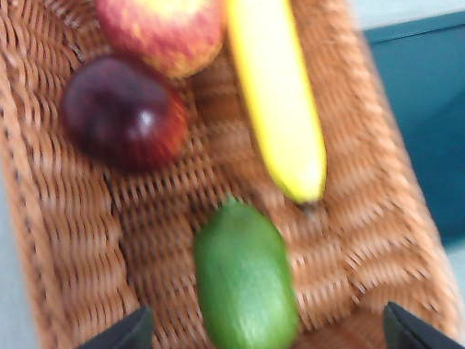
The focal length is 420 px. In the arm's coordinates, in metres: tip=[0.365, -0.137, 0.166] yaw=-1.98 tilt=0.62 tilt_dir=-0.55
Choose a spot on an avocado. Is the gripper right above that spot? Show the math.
Avocado: pixel (245, 286)
Spot straight below the gripper: (255, 319)
Error right in the image ≈ -0.005 m
Error up in the image ≈ 0.015 m
Image right, in the arm's axes = (cos(yaw), sin(yaw)) = (cos(-1.98), sin(-1.98)) = (-0.398, -0.917)
Image up, in the arm's axes = (-sin(yaw), cos(yaw)) = (0.917, -0.398)
Move = error right * image right + error up * image up = -0.005 * (-0.398, -0.917) + 0.015 * (0.917, -0.398) = (0.016, -0.001) m
Target = tip + move = (0.365, -0.137) + (0.016, -0.001) = (0.381, -0.138) m
Distance to move = sqrt(0.016^2 + (-0.001)^2) = 0.016 m
Lined up (within 0.02 m)? 0.016 < 0.02, so yes
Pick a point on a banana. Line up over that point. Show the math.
Banana: pixel (273, 91)
Spot straight below the gripper: (255, 319)
Error right in the image ≈ 0.011 m
Error up in the image ≈ 0.126 m
Image right, in the arm's axes = (cos(yaw), sin(yaw)) = (cos(-1.98), sin(-1.98)) = (-0.398, -0.917)
Image up, in the arm's axes = (-sin(yaw), cos(yaw)) = (0.917, -0.398)
Move = error right * image right + error up * image up = 0.011 * (-0.398, -0.917) + 0.126 * (0.917, -0.398) = (0.111, -0.060) m
Target = tip + move = (0.365, -0.137) + (0.111, -0.060) = (0.476, -0.197) m
Distance to move = sqrt(0.111^2 + (-0.060)^2) = 0.126 m
Already lined up (within 0.02 m)? 0.126 >= 0.02, so no
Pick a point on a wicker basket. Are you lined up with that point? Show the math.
Wicker basket: pixel (365, 225)
Spot straight below the gripper: (255, 319)
Error right in the image ≈ 0.066 m
Error up in the image ≈ 0.054 m
Image right, in the arm's axes = (cos(yaw), sin(yaw)) = (cos(-1.98), sin(-1.98)) = (-0.398, -0.917)
Image up, in the arm's axes = (-sin(yaw), cos(yaw)) = (0.917, -0.398)
Move = error right * image right + error up * image up = 0.066 * (-0.398, -0.917) + 0.054 * (0.917, -0.398) = (0.023, -0.082) m
Target = tip + move = (0.365, -0.137) + (0.023, -0.082) = (0.388, -0.219) m
Distance to move = sqrt(0.023^2 + (-0.082)^2) = 0.085 m
Lined up (within 0.02 m)? 0.085 >= 0.02, so no
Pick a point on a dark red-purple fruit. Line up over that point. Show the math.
Dark red-purple fruit: pixel (127, 110)
Spot straight below the gripper: (255, 319)
Error right in the image ≈ -0.064 m
Error up in the image ≈ 0.099 m
Image right, in the arm's axes = (cos(yaw), sin(yaw)) = (cos(-1.98), sin(-1.98)) = (-0.398, -0.917)
Image up, in the arm's axes = (-sin(yaw), cos(yaw)) = (0.917, -0.398)
Move = error right * image right + error up * image up = -0.064 * (-0.398, -0.917) + 0.099 * (0.917, -0.398) = (0.116, 0.019) m
Target = tip + move = (0.365, -0.137) + (0.116, 0.019) = (0.481, -0.118) m
Distance to move = sqrt(0.116^2 + 0.019^2) = 0.118 m
Already lined up (within 0.02 m)? 0.118 >= 0.02, so no
